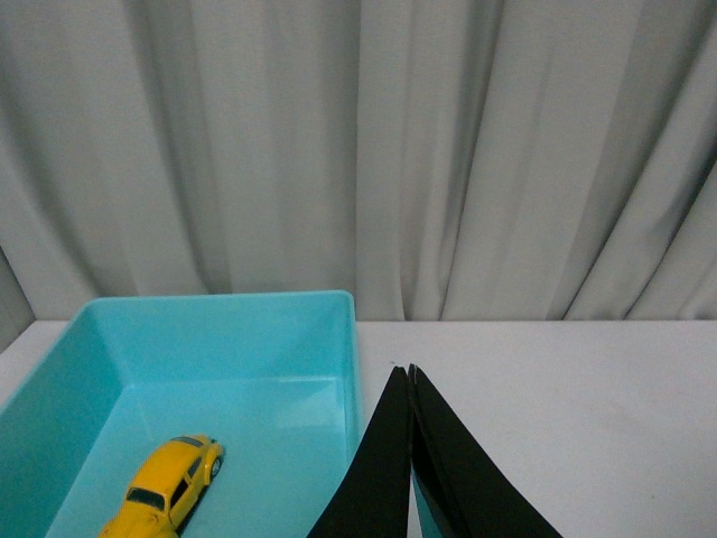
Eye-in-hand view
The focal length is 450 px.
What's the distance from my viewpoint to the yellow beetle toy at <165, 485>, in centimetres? 31.0 cm
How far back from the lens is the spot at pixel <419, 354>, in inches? 19.7 in
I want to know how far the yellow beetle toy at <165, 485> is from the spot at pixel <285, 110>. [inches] 12.4 in
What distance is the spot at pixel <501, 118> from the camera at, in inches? 15.7 in
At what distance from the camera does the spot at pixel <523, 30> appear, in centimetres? 35.8 cm
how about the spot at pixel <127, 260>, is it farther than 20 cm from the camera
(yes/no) Yes
